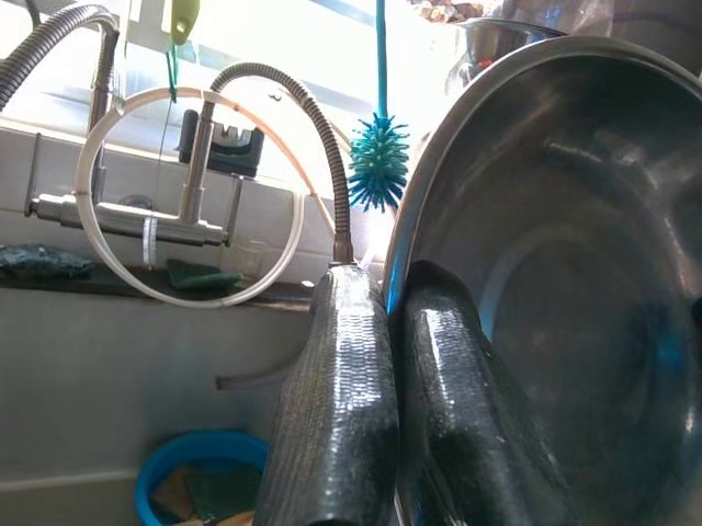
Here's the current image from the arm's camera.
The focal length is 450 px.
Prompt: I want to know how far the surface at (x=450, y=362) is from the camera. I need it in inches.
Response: 2.3

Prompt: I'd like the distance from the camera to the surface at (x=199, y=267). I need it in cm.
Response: 47.7

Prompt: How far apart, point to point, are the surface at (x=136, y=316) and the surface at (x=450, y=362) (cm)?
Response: 45.1

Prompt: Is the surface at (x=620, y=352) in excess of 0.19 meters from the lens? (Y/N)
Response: N.

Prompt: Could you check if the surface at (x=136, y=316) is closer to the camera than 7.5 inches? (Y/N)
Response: N.

